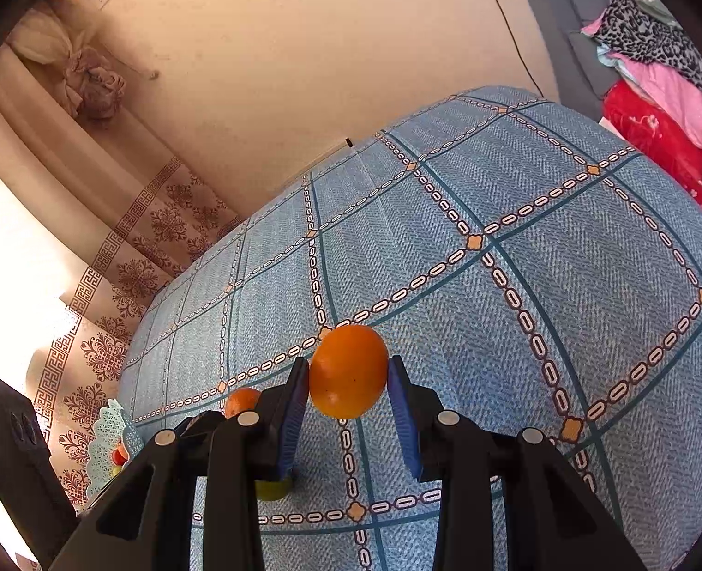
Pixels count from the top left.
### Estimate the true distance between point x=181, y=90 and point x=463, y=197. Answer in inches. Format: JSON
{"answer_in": 45.4}

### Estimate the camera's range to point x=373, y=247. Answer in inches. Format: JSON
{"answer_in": 9.4}

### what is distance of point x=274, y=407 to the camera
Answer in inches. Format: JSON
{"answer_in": 3.4}

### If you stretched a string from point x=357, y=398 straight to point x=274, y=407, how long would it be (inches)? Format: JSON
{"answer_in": 1.7}

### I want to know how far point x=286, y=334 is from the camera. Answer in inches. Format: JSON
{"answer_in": 9.4}

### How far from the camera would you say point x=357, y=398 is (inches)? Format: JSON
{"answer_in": 4.6}

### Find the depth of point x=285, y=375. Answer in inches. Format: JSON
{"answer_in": 8.6}

